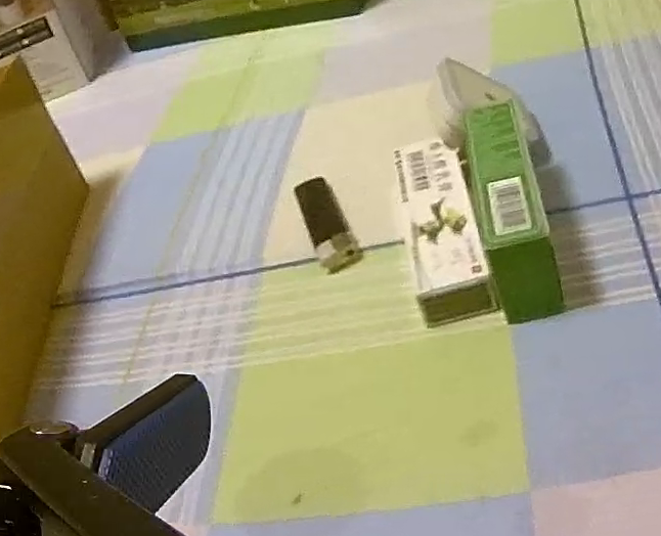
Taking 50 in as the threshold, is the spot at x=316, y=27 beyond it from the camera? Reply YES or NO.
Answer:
NO
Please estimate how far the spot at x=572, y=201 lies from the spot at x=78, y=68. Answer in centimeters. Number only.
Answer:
56.2
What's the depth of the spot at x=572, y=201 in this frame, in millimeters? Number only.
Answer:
427
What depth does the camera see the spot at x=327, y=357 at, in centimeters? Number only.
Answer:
40.6
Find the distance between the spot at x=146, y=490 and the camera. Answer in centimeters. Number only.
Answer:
10.8
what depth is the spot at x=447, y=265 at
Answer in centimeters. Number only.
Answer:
38.7
